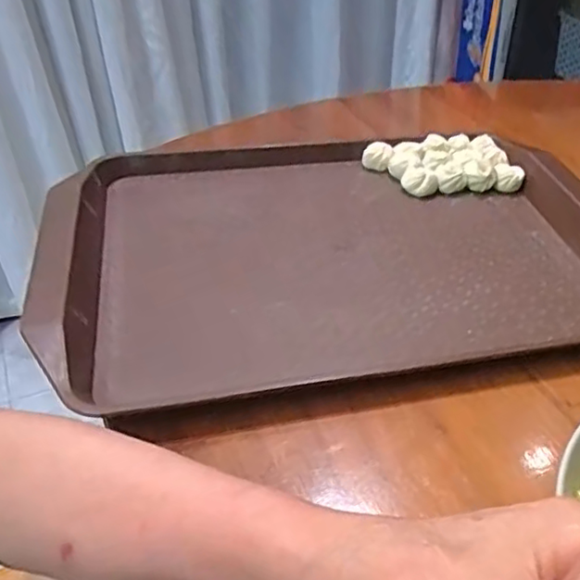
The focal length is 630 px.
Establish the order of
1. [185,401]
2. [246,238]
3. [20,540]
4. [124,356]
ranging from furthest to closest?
[246,238], [124,356], [185,401], [20,540]

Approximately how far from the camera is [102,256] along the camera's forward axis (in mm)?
487

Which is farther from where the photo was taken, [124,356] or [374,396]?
[124,356]

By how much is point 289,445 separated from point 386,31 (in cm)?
169.4

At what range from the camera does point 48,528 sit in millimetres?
276

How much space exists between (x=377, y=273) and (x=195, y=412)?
0.179 m

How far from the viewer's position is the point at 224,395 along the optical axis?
35.3 centimetres

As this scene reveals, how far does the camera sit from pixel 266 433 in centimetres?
35.5

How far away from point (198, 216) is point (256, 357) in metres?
0.182

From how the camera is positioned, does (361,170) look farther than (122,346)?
Yes

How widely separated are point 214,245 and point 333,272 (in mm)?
94

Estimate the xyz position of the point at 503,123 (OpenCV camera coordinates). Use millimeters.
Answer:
(264, -204, 766)

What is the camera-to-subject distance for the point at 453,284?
447 millimetres

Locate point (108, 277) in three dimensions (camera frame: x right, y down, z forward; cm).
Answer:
(-12.6, -0.8, 46.5)

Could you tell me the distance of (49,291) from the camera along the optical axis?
1.350 ft

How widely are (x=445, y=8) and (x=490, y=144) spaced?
130.0 cm

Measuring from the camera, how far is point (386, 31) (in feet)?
5.960

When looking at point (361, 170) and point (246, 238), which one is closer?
point (246, 238)

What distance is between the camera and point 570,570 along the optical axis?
0.528ft

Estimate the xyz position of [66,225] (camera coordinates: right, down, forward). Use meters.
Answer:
(-0.156, -0.044, 0.474)

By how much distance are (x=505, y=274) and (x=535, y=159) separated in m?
0.165

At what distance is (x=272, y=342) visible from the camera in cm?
40.1

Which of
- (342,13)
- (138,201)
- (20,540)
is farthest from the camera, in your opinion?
(342,13)
